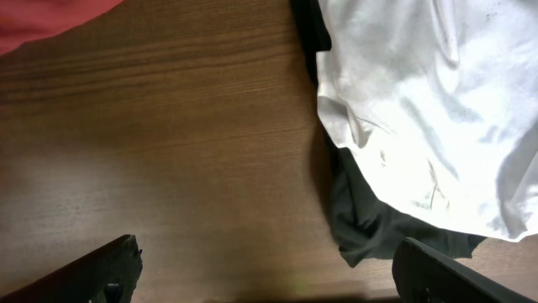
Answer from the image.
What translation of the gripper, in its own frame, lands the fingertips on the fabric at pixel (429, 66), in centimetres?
right: 11.5 centimetres / up: 4.5 centimetres / forward: 12.9 centimetres
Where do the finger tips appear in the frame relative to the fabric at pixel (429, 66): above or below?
below
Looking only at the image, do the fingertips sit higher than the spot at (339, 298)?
yes
